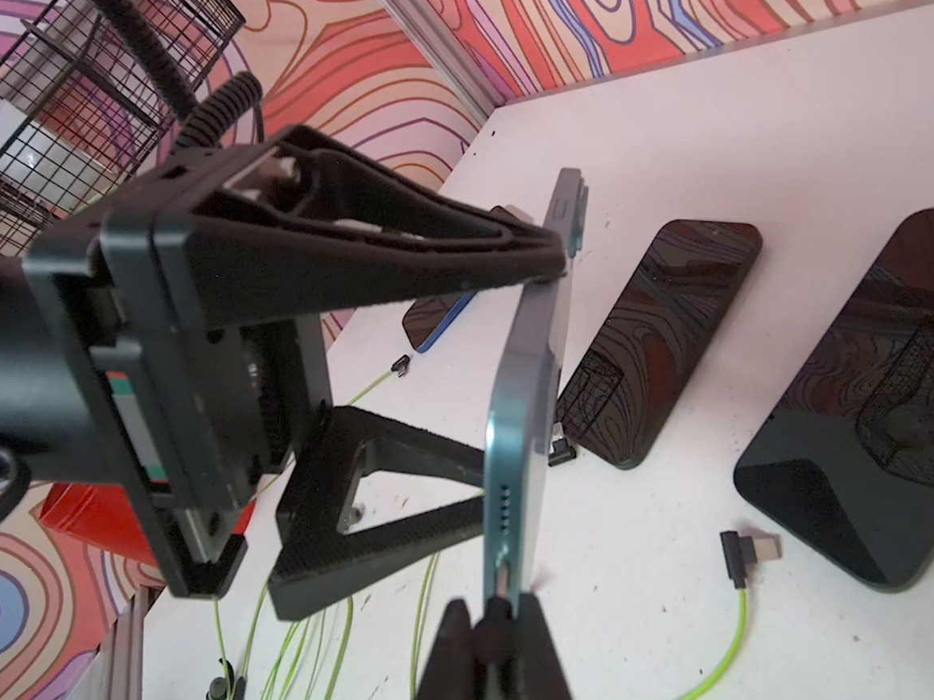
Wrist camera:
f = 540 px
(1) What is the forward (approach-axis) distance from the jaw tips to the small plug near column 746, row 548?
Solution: 9.7 cm.
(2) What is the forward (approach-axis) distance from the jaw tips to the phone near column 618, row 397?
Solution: 19.5 cm.
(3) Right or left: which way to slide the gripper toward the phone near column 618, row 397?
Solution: Confirmed: right.
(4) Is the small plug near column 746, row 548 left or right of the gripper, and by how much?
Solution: 10.1 cm to the right, more or less.
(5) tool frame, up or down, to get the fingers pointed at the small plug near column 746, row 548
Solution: Move down.
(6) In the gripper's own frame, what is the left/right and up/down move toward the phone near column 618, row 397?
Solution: It's 6.6 cm to the right and 8.7 cm down in the gripper's frame.
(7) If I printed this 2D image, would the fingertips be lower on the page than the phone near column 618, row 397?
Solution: Yes.
